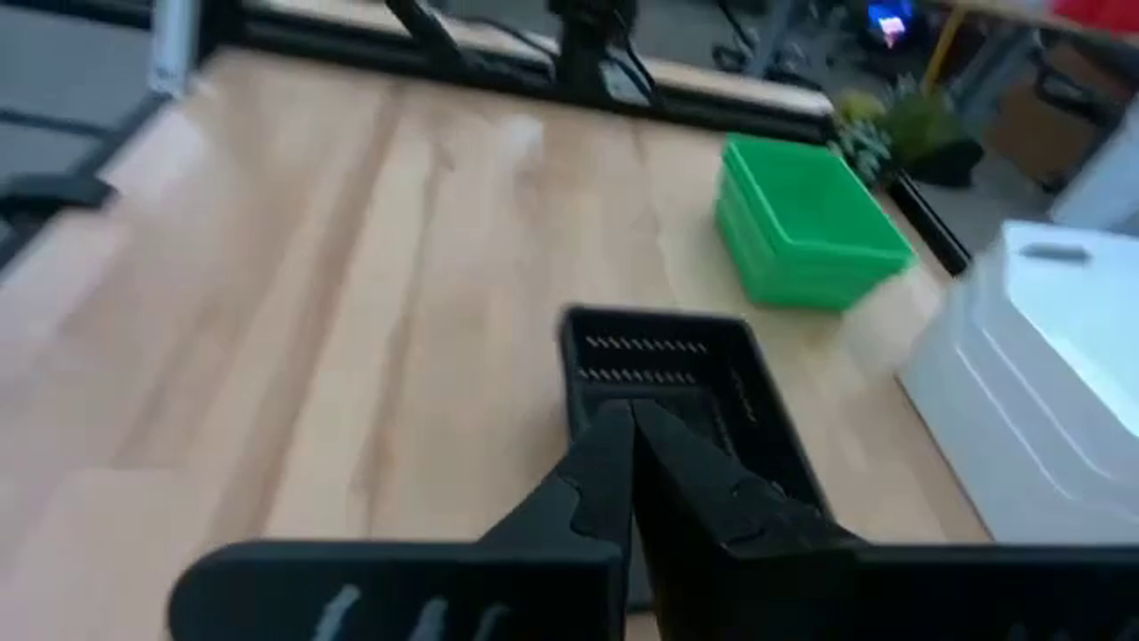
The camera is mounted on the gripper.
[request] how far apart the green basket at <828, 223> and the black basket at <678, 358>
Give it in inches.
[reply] about 10 inches
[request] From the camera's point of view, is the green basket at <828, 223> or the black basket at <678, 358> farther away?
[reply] the green basket
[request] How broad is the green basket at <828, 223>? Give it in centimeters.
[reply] about 14 centimeters
